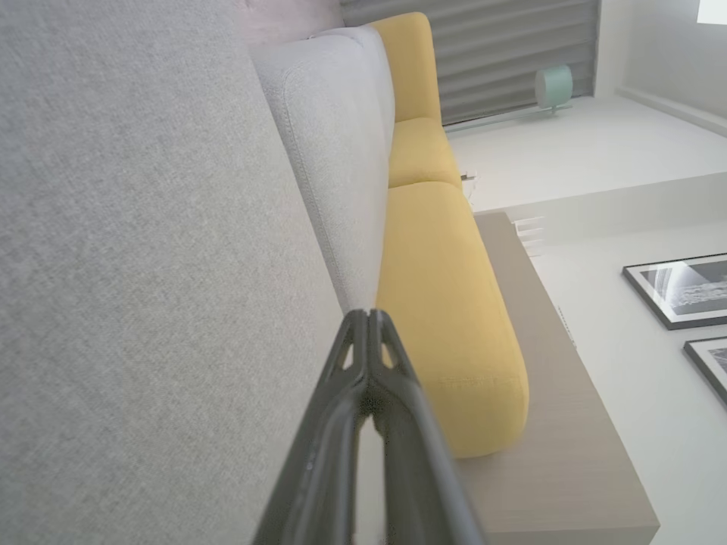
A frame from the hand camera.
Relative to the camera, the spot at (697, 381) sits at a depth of 120.8 cm.
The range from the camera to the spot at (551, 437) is 91.3 cm.
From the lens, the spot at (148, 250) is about 17.1 cm away.
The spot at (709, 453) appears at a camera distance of 101.3 cm.
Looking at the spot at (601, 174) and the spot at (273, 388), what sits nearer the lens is the spot at (273, 388).
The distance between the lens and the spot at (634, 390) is 124.6 cm.
